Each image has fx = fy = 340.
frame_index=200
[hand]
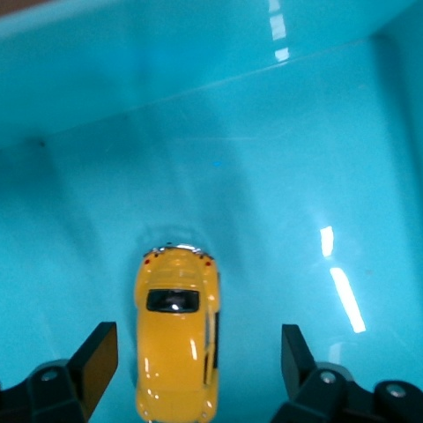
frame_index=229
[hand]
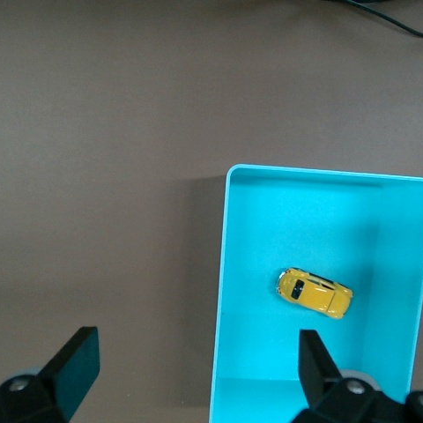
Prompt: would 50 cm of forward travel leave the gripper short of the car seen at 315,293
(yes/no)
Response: No

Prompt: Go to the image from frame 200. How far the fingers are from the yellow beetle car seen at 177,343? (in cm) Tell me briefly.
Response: Approximately 2.5 cm.

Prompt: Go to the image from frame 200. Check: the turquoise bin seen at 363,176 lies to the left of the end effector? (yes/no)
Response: No

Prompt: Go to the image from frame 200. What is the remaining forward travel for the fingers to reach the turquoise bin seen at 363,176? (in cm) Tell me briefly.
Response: About 3.7 cm.

